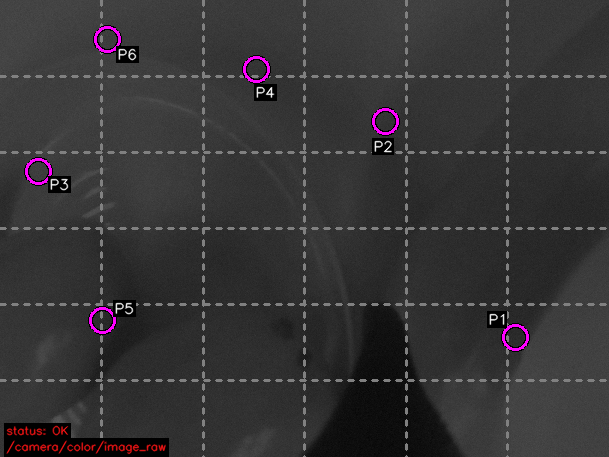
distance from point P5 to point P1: 13.1 cm
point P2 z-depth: 19.2 cm
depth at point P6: 24.1 cm
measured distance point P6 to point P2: 12.7 cm
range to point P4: 21.0 cm
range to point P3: 26.0 cm
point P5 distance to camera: 19.6 cm
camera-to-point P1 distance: 16.2 cm
